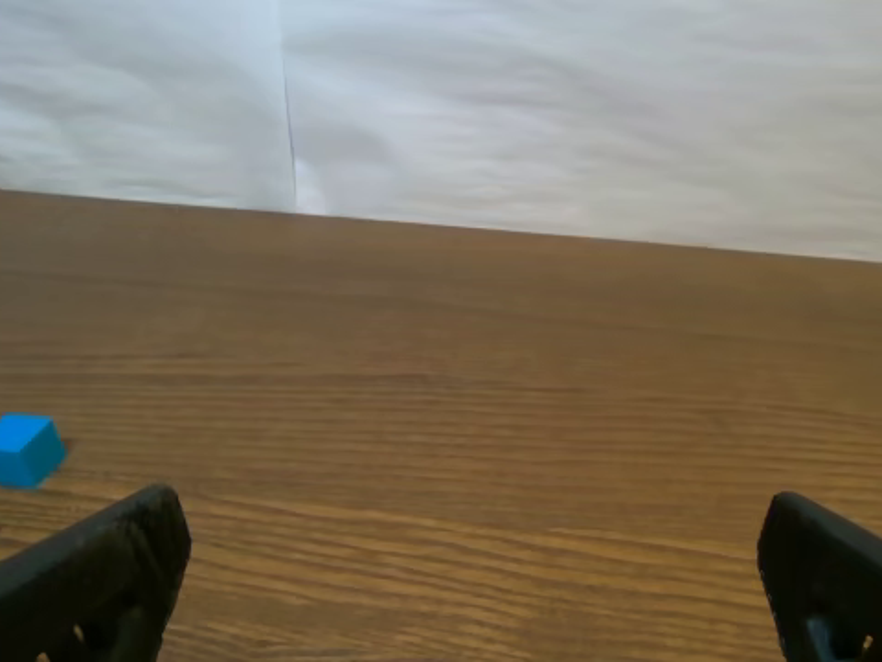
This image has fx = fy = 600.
end effector approach offset of the small blue cube near (17, 447): 17cm
the small blue cube near (17, 447) horizontal offset from tool tip: 24cm left
